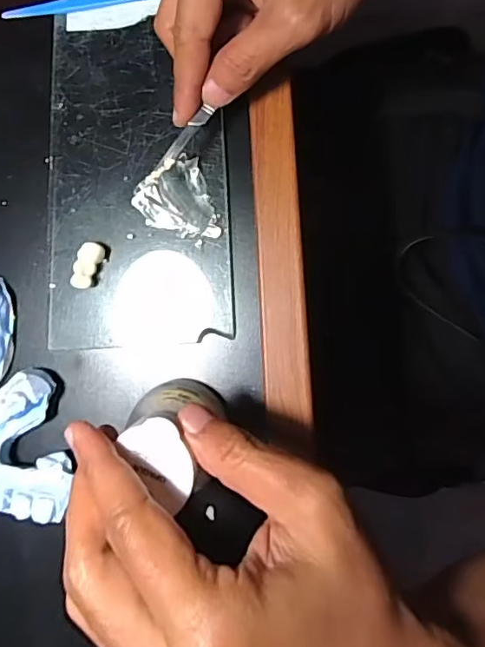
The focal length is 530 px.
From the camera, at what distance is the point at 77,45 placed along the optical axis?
11.33 inches

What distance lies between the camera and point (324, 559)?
216 millimetres

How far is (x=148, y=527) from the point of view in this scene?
0.693 feet

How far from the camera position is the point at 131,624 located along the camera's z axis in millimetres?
214

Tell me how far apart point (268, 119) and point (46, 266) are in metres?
0.149

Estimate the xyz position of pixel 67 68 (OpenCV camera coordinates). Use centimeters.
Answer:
(-10.6, -15.4, 28.9)

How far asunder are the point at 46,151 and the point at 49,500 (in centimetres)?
18.0

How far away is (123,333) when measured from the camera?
11.80 inches

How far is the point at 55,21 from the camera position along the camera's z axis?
0.940ft

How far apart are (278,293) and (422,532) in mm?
856

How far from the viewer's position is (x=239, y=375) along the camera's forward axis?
0.986 feet

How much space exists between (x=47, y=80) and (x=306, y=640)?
29.4 cm

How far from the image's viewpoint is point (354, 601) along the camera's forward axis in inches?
8.54

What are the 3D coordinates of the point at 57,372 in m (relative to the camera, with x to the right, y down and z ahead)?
(-0.099, 0.018, 0.305)

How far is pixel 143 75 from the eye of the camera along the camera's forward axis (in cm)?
28.7

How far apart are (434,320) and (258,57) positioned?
343 mm

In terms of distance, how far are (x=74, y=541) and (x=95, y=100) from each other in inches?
8.48

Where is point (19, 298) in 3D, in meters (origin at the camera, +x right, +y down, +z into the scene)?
(-0.125, -0.020, 0.306)
